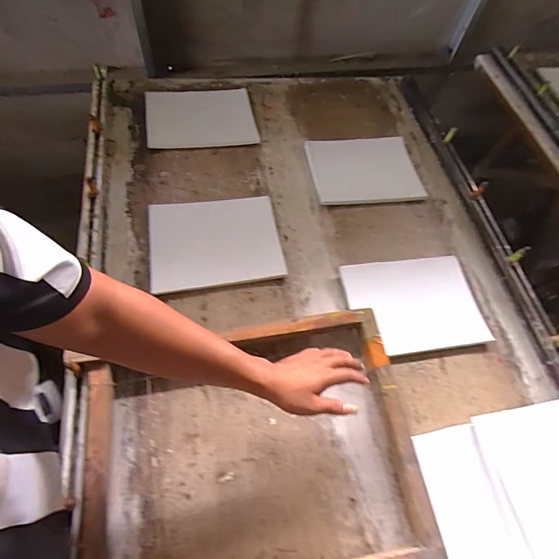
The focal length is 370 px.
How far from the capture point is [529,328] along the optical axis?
0.766m

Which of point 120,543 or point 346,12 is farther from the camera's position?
point 346,12

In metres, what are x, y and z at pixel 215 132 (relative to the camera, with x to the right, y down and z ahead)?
(-0.156, -0.357, 0.890)

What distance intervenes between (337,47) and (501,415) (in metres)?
1.323

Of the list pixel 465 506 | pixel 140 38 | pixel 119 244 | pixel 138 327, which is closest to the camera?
pixel 138 327

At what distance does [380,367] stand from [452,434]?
0.569 ft

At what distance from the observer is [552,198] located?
4.653 feet

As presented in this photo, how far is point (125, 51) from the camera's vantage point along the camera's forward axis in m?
1.123

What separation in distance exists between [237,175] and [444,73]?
3.504 feet

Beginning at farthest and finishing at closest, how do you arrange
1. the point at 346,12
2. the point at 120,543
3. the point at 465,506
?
1. the point at 346,12
2. the point at 465,506
3. the point at 120,543

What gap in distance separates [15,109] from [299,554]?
4.560ft

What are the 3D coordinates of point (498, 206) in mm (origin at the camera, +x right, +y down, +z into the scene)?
(934, -312, 1562)

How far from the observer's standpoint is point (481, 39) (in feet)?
4.441

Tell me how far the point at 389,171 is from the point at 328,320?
445mm

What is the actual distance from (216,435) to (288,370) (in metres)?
0.199

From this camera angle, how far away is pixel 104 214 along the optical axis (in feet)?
2.546

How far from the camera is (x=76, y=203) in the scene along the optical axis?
1364 millimetres

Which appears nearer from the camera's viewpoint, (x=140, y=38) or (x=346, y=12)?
(x=140, y=38)

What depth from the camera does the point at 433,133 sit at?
93.8cm

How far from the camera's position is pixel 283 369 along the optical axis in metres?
0.547

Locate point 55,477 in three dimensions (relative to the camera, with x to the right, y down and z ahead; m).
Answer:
(-0.281, 0.248, 0.491)

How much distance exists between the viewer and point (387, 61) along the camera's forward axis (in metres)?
1.347
